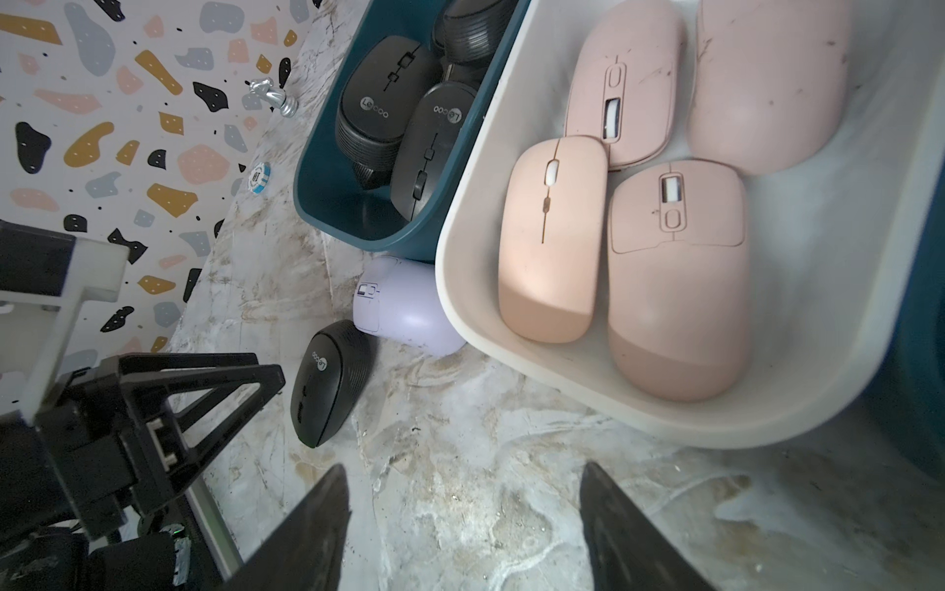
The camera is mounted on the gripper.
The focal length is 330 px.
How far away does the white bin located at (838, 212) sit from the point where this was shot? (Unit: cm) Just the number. 13.7
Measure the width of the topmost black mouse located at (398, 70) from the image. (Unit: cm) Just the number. 4.9
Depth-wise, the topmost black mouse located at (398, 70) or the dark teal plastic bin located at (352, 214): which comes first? topmost black mouse
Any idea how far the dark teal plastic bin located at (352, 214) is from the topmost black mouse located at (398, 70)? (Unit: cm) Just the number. 12.1
